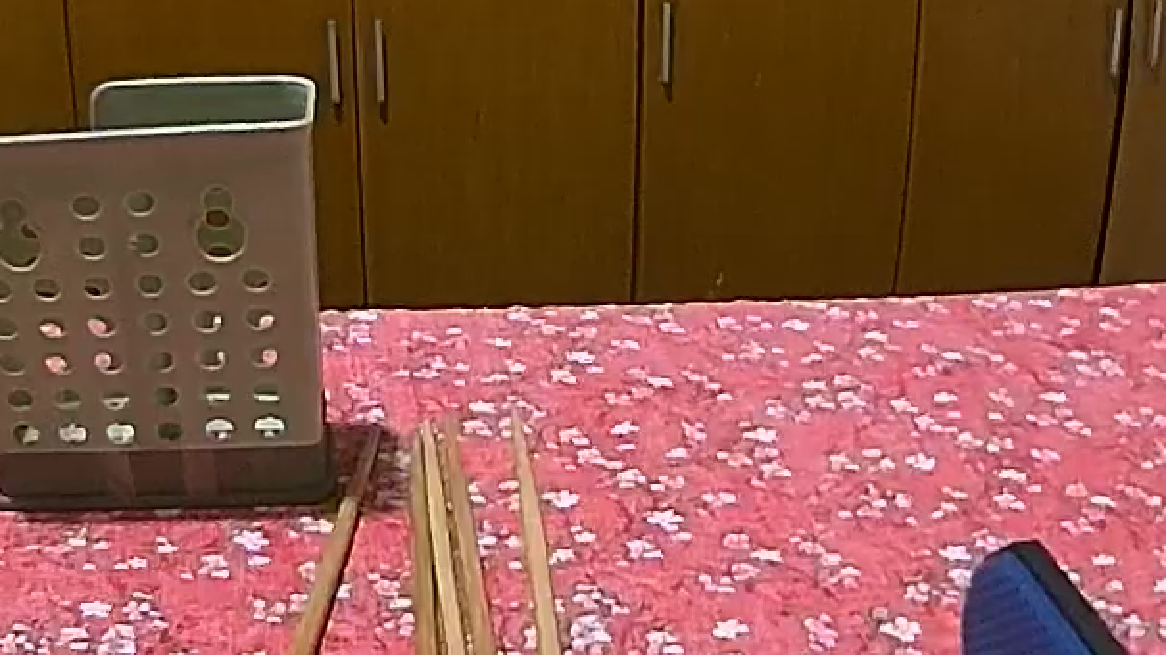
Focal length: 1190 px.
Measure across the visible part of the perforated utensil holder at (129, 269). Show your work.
Physical size ≈ 15.6 cm
Edges: (115, 83), (138, 508)
Size in the image = sqrt((138 - 115)^2 + (508 - 83)^2) = 426 px
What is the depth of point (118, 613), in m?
0.353
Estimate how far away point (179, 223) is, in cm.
37.6
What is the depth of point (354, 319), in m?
0.567
